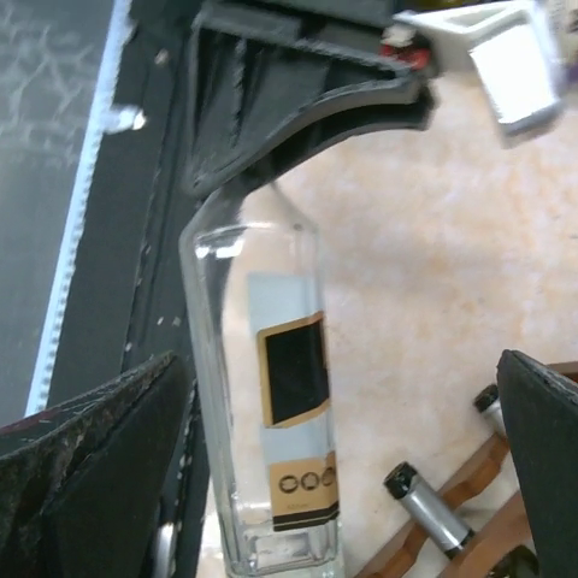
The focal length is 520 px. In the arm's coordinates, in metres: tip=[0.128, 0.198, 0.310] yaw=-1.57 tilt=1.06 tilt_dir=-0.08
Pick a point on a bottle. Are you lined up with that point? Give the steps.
Bottle: pixel (248, 241)
Where the gripper would land, going straight down: (315, 376)
Offset right in the image ≈ -0.034 m
Offset up in the image ≈ 0.062 m
Image right, in the arm's axes = (cos(yaw), sin(yaw)) = (cos(-1.57), sin(-1.57)) = (0.001, -1.000)
Image up, in the arm's axes = (-sin(yaw), cos(yaw)) = (1.000, 0.001)
Move = offset right * image right + offset up * image up = -0.034 * (0.001, -1.000) + 0.062 * (1.000, 0.001) = (0.062, 0.034) m
New position = tip + move = (0.128, 0.198) + (0.062, 0.034) = (0.190, 0.232) m
Length of the move = sqrt(0.062^2 + 0.034^2) = 0.071 m
Lined up (within 0.02 m)? 0.071 >= 0.02, so no
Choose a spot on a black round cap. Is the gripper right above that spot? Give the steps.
Black round cap: pixel (400, 476)
Where the gripper would land, going straight down: (315, 376)
Offset right in the image ≈ 0.078 m
Offset up in the image ≈ -0.071 m
Image right, in the arm's axes = (cos(yaw), sin(yaw)) = (cos(-1.57), sin(-1.57)) = (0.001, -1.000)
Image up, in the arm's axes = (-sin(yaw), cos(yaw)) = (1.000, 0.001)
Move = offset right * image right + offset up * image up = 0.078 * (0.001, -1.000) + (-0.071) * (1.000, 0.001) = (-0.071, -0.078) m
New position = tip + move = (0.128, 0.198) + (-0.071, -0.078) = (0.057, 0.120) m
Length of the move = sqrt((-0.071)^2 + (-0.078)^2) = 0.105 m
Lined up (within 0.02 m)? 0.105 >= 0.02, so no
